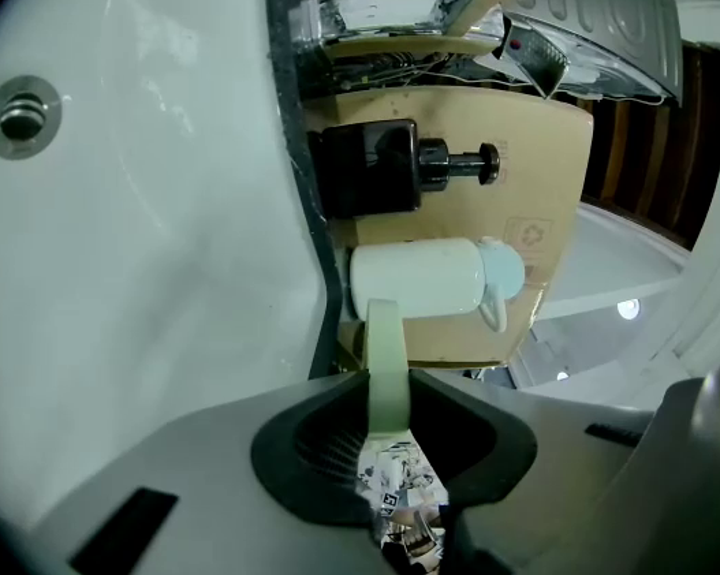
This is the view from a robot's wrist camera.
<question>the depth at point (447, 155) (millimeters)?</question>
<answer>137 mm</answer>
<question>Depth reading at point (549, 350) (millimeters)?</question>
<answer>3750 mm</answer>
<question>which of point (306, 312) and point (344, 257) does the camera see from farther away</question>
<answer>point (344, 257)</answer>
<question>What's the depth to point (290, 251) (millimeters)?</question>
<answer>133 mm</answer>
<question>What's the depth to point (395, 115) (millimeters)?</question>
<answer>185 mm</answer>
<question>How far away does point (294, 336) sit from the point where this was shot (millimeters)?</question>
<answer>133 mm</answer>
